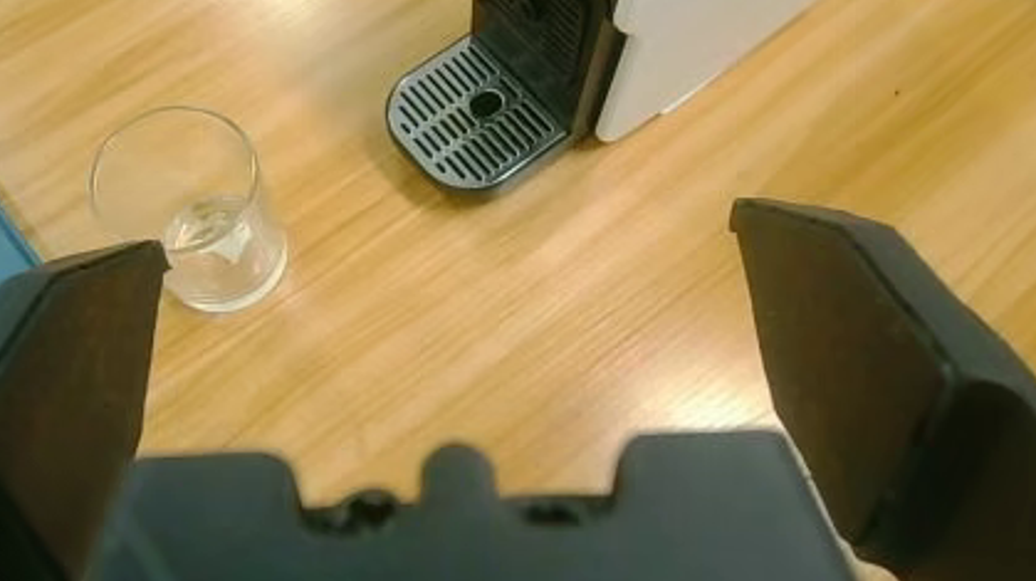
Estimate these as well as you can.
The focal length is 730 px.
[request] Could you tell me the width of the round metal drip grille? (Unit: mm)
[reply] About 82 millimeters.
[request] What's the depth of the round metal drip grille in this frame? (Unit: mm)
[reply] About 395 millimeters.
